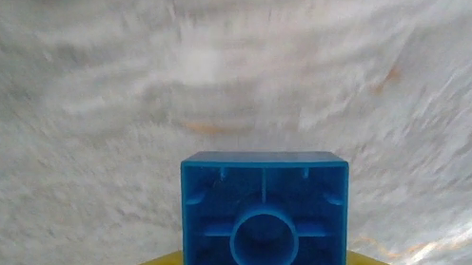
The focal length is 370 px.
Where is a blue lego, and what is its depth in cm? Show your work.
Pixel: (265, 213)
Endpoints: (184, 255), (344, 255)
Span in the image = 344 - 184 = 160 px
Real span: about 3.1 cm
Depth = focal length * real span / span in the image = 370 * 3.1 / 160 = 7.2 cm
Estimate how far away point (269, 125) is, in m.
0.125
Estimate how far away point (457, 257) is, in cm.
12.5
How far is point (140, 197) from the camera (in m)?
0.124
